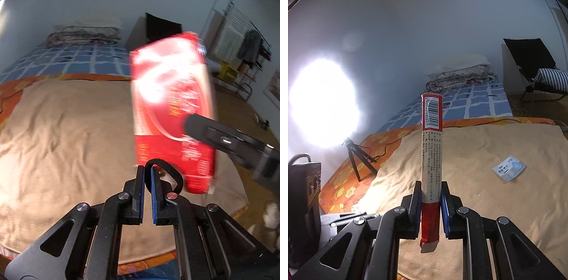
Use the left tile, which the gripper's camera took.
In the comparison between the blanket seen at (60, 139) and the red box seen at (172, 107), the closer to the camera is the red box.
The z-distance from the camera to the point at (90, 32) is 85.6 centimeters.
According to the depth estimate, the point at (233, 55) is 131.8 centimeters from the camera.
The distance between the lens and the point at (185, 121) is 10.2 centimeters.
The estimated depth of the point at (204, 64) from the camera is 9.1 centimeters.
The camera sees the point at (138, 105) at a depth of 13.6 centimeters.
